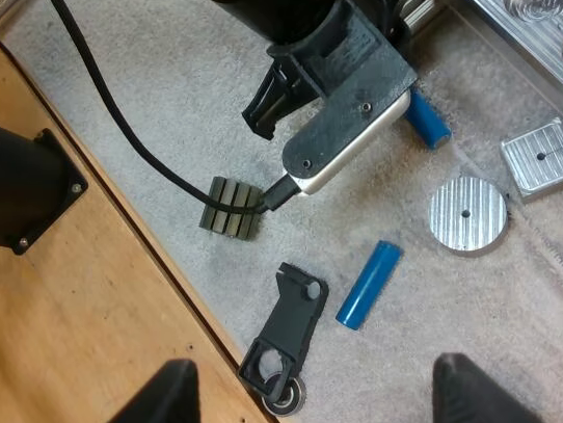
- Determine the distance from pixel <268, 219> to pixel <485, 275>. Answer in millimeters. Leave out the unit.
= 166
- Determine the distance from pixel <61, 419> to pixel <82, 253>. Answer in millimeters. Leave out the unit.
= 139
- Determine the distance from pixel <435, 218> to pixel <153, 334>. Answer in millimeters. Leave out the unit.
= 243
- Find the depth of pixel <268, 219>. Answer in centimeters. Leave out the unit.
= 49.3
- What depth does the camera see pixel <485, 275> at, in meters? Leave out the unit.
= 0.427
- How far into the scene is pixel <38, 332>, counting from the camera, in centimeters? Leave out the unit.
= 55.2
